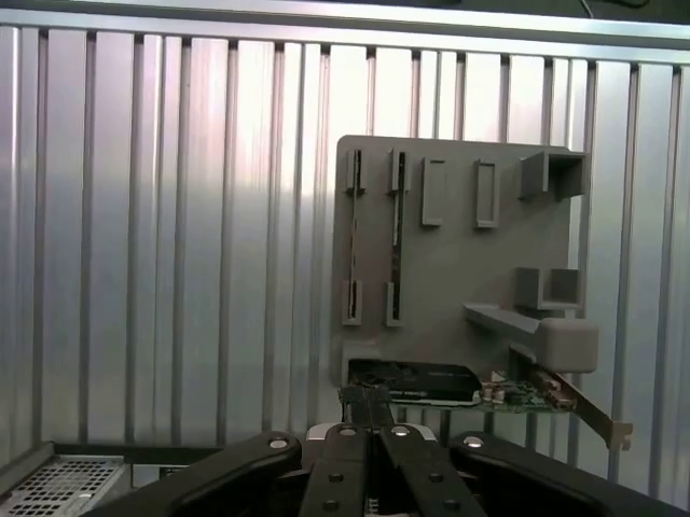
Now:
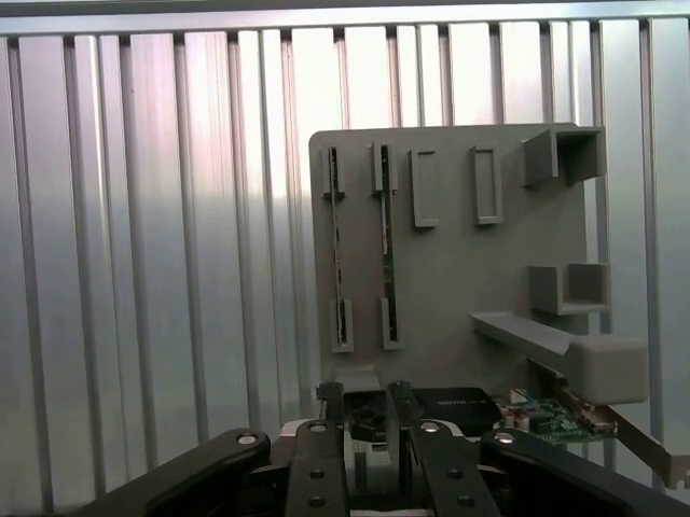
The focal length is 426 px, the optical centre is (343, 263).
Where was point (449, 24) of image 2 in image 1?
[466, 52]
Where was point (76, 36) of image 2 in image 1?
[145, 35]
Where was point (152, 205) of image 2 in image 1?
[197, 186]
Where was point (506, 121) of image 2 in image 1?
[508, 139]
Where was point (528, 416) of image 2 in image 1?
[504, 390]
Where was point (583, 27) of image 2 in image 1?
[582, 65]
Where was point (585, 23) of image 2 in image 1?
[584, 62]
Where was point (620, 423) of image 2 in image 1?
[578, 400]
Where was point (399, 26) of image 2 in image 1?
[423, 50]
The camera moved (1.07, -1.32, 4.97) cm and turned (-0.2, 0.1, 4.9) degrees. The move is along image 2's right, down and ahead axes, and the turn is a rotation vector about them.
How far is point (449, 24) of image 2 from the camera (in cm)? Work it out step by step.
In image 1: (466, 52)
Lens distortion: small
With the camera's turn undone = (466, 52) rotated by (0.2, -0.1, -4.9) degrees = (447, 41)
Parallax in y = 41 - 24 = 17 px
Pixels from centre = 41 - 263 = -222 px
Depth = (focal length × move down - pixels from centre × move ahead) / parallax = (426 × (-1.32) - (-222) × 4.97) / 17 = (-562.32 - (-1103.34)) / 17 = 541.02 / 17 = 31.8 cm
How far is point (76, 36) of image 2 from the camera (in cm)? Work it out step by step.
In image 1: (145, 35)
Lens distortion: small
With the camera's turn undone = (145, 35) rotated by (0.2, -0.1, -4.9) degrees = (125, 51)
Parallax in x = 125 - 76 = 49 px
Pixels from centre = 125 - 343 = -218 px
Depth = (focal length × move right - pixels from centre × move ahead) / parallax = (426 × 1.07 - (-218) × 4.97) / 49 = (455.82 - (-1083.46)) / 49 = 1539.28 / 49 = 31.4 cm
